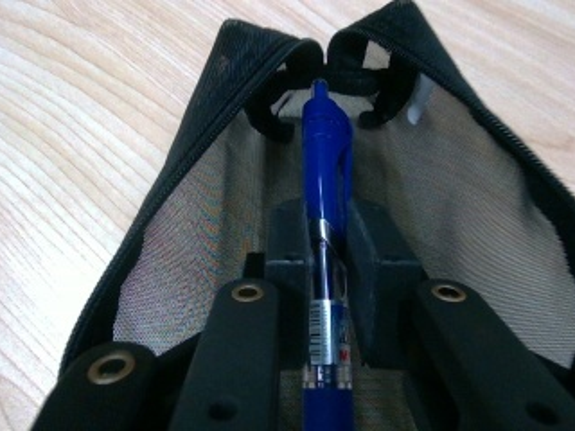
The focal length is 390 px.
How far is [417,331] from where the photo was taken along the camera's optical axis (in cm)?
7.2

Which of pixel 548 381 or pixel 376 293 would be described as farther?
pixel 376 293

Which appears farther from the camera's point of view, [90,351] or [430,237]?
[430,237]

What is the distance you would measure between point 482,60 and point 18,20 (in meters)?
0.242

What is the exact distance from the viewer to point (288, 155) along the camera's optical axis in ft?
0.564

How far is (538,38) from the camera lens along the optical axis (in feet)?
0.601

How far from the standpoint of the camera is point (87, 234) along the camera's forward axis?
6.56 inches

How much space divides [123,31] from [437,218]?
18.2 cm

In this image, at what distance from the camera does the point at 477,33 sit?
187 millimetres

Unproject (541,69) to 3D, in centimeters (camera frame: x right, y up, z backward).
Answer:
(11.6, 6.7, -17.7)

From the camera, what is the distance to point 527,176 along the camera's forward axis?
159mm

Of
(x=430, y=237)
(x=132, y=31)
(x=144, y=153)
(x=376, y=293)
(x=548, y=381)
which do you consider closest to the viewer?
(x=548, y=381)

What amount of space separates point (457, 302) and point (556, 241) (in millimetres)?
111

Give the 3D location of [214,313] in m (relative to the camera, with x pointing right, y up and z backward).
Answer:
(-0.013, -0.017, -0.067)

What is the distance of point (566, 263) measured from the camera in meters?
0.148

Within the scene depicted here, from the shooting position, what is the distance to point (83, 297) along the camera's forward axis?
0.158 meters

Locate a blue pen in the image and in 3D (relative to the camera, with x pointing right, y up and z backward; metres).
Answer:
[324, 216], at (0.009, 0.000, -0.101)

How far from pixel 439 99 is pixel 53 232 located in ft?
0.592
